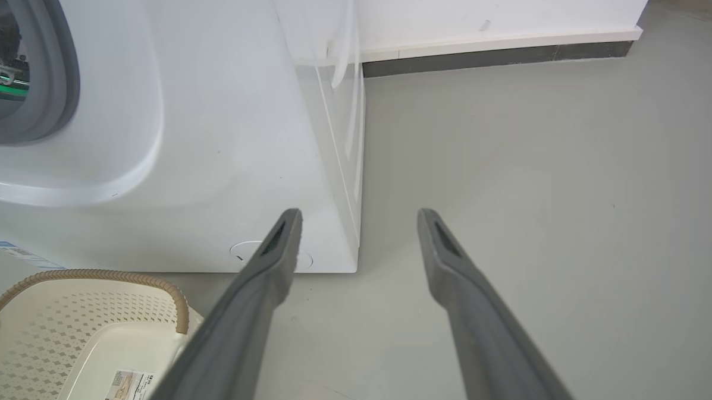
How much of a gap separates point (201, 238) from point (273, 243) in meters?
0.335

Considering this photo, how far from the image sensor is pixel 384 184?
594 mm

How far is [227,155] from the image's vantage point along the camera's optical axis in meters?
0.247

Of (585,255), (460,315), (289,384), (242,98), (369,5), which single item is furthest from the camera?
(369,5)

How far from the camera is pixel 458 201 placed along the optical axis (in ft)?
1.781

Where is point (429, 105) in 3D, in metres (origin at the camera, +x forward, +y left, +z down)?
(0.724, -0.182, -0.235)

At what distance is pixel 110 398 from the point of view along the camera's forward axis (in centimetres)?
40.2

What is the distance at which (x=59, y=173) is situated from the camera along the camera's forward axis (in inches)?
12.14

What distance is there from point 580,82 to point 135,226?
0.949 metres

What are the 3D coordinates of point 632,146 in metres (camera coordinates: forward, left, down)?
(0.566, -0.553, -0.107)

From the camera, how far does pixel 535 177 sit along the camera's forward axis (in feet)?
1.815

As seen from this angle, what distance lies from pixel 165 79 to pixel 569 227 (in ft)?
1.905

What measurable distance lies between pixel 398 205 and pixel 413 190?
0.046m

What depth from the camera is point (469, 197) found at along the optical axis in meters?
0.547

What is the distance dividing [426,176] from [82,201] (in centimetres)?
52.8

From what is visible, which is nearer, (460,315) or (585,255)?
(460,315)

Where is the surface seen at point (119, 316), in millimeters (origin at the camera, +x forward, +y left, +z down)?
(451, 378, 187)

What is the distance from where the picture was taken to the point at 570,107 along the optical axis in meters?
0.654

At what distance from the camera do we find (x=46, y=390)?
390 millimetres

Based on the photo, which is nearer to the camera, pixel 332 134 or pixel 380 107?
pixel 332 134

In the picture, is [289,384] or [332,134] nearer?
[332,134]

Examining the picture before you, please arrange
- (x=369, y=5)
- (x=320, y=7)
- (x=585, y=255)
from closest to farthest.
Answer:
(x=320, y=7), (x=585, y=255), (x=369, y=5)

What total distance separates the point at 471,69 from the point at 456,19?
0.140m
